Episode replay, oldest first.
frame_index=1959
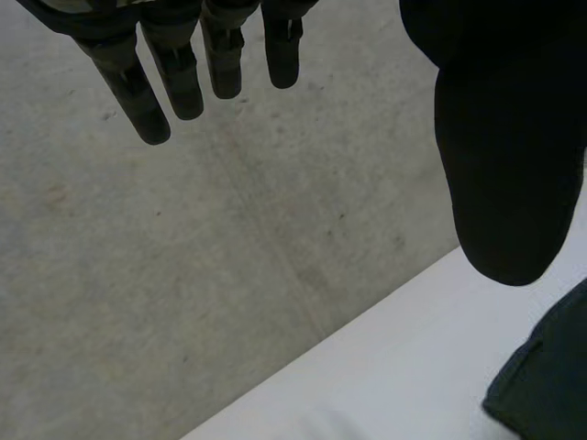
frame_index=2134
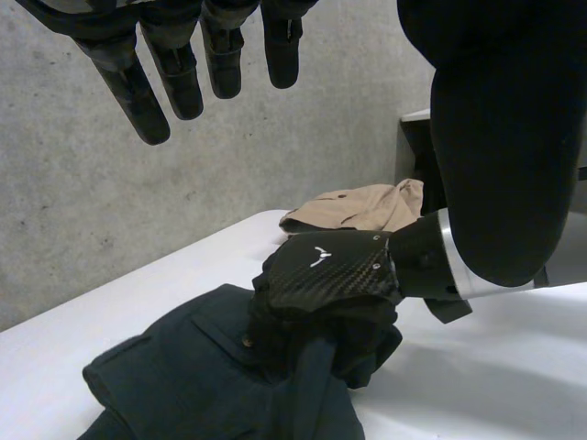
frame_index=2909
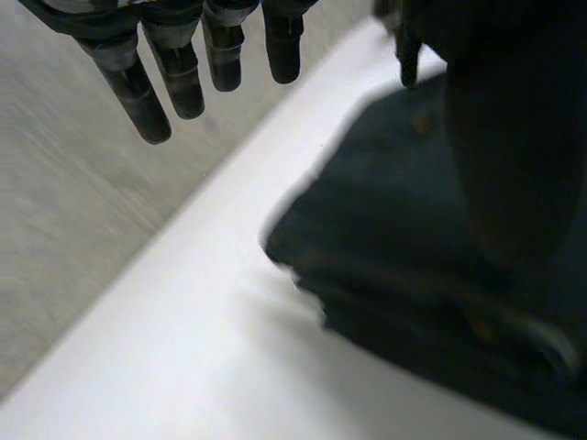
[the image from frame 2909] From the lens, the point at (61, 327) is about 22 in away.
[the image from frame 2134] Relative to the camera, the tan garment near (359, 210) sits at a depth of 25 in.
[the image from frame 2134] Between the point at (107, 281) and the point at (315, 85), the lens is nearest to the point at (107, 281).
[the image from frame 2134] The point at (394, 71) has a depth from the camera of 63 in.
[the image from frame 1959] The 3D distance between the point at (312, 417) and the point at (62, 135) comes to 21 in.
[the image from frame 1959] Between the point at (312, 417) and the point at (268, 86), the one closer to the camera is the point at (312, 417).
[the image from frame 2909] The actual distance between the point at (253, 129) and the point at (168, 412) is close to 22 in.
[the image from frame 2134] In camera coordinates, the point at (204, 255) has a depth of 29 in.
